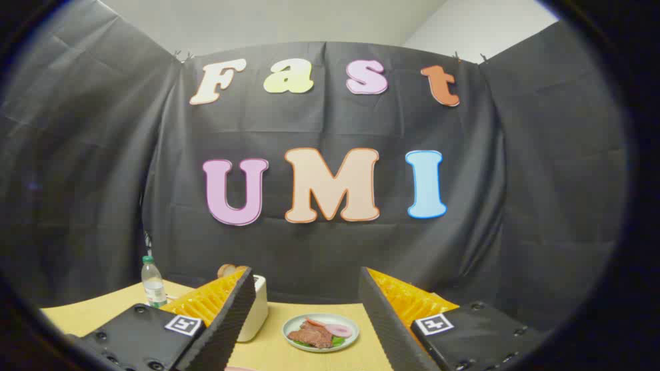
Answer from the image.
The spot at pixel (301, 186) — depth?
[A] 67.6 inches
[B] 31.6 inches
[B]
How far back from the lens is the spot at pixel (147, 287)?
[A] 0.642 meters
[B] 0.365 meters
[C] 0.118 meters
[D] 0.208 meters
[B]
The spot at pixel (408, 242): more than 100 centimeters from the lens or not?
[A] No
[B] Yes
[A]
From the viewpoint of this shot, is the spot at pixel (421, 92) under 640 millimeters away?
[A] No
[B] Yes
[A]
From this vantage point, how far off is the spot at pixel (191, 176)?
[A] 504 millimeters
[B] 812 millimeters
[B]
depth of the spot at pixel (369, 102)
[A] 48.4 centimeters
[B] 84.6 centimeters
[B]
